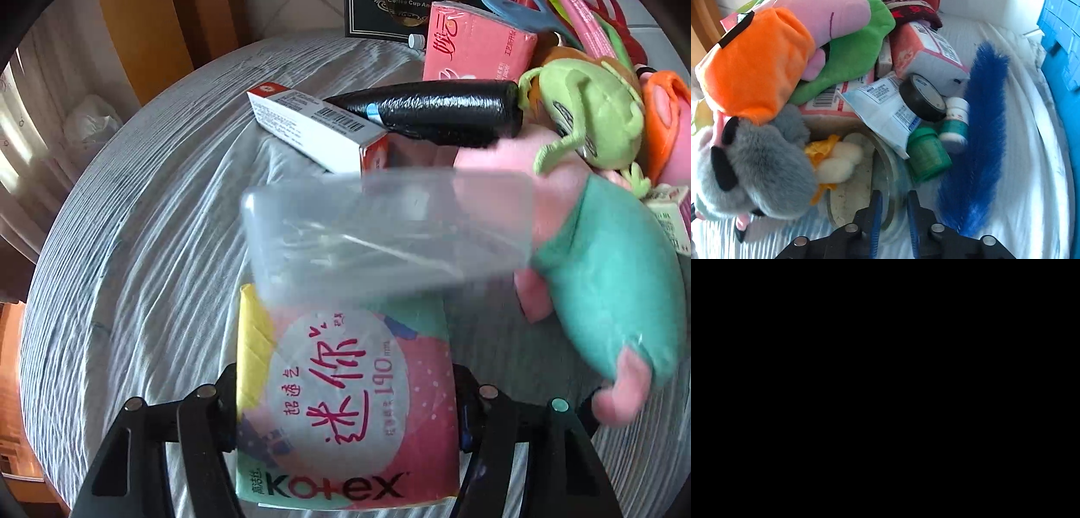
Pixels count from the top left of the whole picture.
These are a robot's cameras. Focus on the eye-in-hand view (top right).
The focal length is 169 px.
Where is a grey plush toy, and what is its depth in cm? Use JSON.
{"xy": [758, 167], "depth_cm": 8.2}
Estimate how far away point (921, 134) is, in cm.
15.3
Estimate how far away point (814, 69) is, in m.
0.146
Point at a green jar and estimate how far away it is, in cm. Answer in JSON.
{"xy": [928, 153], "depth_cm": 14.6}
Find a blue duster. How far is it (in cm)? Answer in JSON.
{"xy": [983, 134], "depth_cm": 17.5}
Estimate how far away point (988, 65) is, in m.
0.218
